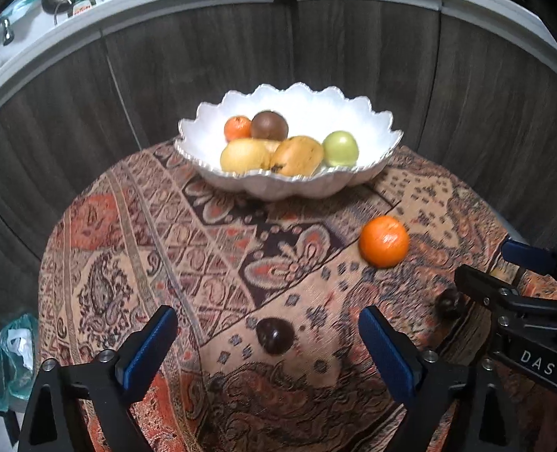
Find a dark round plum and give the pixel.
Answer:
[275,335]

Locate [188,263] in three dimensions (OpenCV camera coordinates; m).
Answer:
(-0.084, 0.035, 0.208)

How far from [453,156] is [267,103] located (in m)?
0.36

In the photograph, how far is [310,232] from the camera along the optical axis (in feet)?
0.75

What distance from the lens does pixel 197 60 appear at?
0.39m

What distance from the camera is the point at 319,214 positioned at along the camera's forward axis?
0.25 metres

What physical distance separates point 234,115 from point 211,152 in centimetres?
9.4

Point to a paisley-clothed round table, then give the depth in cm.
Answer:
(137, 250), 22.0 cm

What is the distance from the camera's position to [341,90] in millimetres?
468

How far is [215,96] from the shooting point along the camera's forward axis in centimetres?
47.7

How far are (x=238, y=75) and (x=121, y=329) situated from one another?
55.4 cm

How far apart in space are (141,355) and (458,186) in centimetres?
39.1

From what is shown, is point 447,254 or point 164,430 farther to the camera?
point 447,254

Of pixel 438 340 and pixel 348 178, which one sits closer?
pixel 438 340

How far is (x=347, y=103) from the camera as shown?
331mm

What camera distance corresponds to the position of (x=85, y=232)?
0.24 meters

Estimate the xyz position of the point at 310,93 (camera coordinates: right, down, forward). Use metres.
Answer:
(0.057, -0.229, 0.358)

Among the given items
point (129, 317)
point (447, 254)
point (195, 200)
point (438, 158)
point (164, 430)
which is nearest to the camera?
point (164, 430)

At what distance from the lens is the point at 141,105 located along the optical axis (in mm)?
381
